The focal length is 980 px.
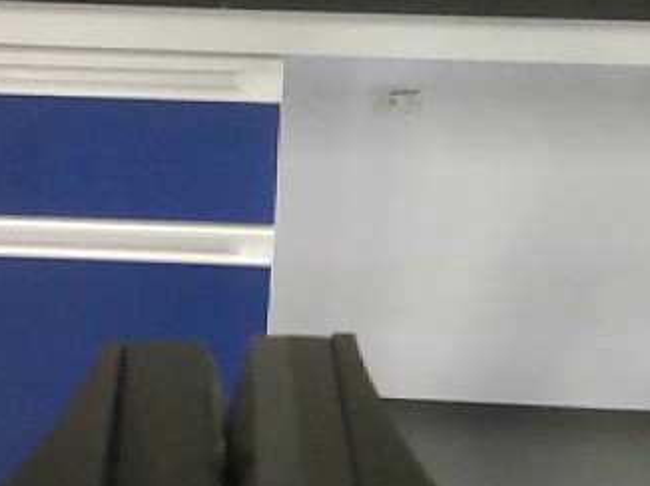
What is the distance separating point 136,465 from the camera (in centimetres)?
9.4

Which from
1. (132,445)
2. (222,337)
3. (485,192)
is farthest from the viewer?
(485,192)

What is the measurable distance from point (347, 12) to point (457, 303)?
2.160 feet

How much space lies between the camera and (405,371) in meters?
1.307

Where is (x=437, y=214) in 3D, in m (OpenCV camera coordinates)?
(0.130, -0.034, 1.164)

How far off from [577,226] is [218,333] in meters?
0.532

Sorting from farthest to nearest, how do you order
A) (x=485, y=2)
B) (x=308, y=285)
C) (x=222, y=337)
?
1. (x=308, y=285)
2. (x=222, y=337)
3. (x=485, y=2)

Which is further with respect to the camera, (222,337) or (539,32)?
(222,337)

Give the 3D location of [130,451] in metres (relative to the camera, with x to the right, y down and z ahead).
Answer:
(-0.019, 0.020, 0.095)

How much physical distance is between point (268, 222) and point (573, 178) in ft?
1.655

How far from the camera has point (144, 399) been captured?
10.3cm

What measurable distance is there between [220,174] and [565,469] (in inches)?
28.86

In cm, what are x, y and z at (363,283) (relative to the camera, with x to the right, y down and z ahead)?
(4.7, 4.9, 122.3)

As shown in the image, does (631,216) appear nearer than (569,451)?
Yes

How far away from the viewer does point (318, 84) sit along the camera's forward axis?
1057 millimetres

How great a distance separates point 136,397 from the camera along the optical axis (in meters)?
0.103

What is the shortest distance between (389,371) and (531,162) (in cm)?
34.8

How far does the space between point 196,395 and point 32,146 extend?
0.641 meters

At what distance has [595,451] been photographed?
1302 mm

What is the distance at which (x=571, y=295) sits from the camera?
1240 millimetres

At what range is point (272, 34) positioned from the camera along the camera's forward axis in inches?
25.70

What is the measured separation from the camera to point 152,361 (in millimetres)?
110

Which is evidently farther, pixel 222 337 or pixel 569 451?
pixel 569 451
